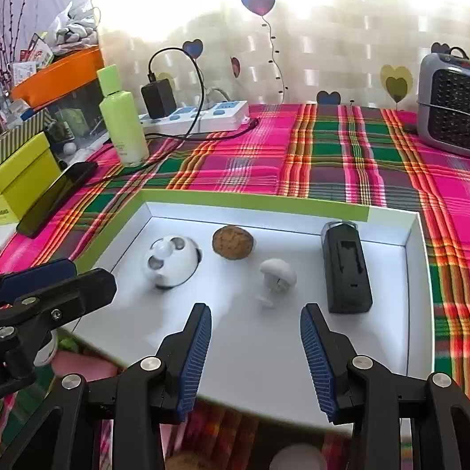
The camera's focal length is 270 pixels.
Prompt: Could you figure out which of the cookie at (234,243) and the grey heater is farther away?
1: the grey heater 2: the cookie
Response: 1: the grey heater

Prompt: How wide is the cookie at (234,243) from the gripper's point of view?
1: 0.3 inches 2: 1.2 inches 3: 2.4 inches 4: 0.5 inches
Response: 2: 1.2 inches

